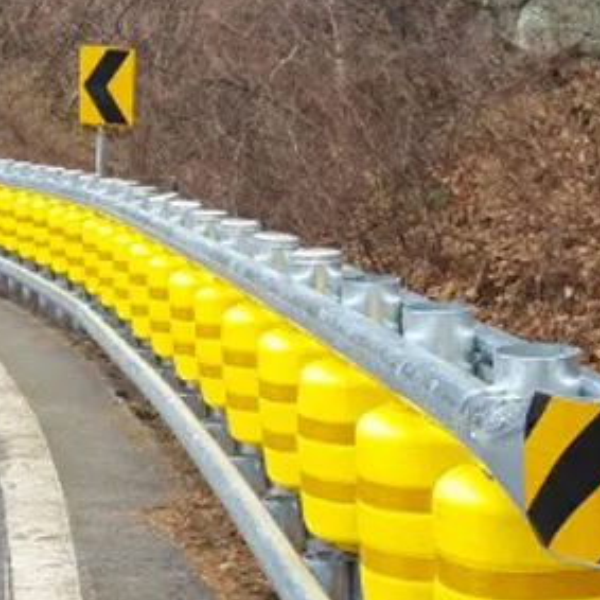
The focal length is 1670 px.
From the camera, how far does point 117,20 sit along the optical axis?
62.6 ft

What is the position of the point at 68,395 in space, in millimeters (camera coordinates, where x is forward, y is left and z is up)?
(8783, 1224, -505)

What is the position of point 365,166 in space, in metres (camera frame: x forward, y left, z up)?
(13.64, -0.53, 1.08)

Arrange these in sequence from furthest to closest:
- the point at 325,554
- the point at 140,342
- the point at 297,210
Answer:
1. the point at 297,210
2. the point at 140,342
3. the point at 325,554

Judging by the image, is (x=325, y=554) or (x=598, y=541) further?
(x=325, y=554)

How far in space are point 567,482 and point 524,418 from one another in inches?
5.5

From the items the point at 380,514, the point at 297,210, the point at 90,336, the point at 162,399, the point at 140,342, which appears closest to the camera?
the point at 380,514

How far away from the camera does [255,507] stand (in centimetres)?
497

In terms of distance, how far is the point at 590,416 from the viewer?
2.46 m

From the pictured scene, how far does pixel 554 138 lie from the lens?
12.5 m

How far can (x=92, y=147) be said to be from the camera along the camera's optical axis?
25.4 metres

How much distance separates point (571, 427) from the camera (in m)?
2.47

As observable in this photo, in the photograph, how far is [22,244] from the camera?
12.6 metres

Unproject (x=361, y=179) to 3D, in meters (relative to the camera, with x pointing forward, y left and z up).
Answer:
(13.62, -0.49, 0.97)

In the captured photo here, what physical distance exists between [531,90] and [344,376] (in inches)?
375

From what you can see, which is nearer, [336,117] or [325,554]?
[325,554]

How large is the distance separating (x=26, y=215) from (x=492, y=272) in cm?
355

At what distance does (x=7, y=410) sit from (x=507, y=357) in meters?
5.85

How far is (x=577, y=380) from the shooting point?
2.72 m

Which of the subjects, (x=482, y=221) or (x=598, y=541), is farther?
(x=482, y=221)

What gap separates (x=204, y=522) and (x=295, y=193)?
836 centimetres

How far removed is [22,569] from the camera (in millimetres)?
5476

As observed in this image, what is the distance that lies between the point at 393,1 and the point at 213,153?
2.55 m
